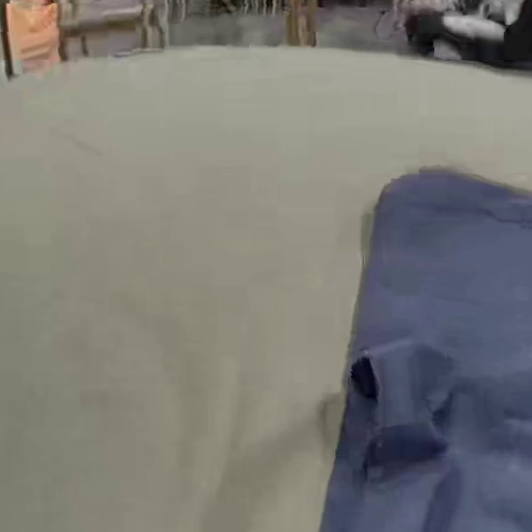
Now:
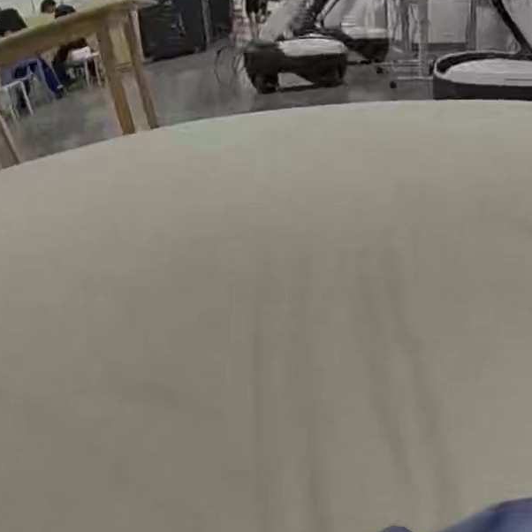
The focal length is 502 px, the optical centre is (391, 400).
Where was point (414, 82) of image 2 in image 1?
out of view
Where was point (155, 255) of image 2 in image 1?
[356, 129]
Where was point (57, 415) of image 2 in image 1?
[272, 199]
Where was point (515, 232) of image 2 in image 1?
out of view
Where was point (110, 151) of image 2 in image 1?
[295, 55]
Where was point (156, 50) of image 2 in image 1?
out of view
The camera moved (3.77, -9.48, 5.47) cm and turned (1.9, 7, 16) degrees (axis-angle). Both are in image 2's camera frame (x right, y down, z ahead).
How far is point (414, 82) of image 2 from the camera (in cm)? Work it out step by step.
Same point in image 1: out of view, so can't triangulate
Estimated depth ~ 302.1 cm
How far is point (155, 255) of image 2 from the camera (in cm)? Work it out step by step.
Same point in image 1: (356, 129)
Lens distortion: too large to triangulate
Estimated depth ~ 35.5 cm
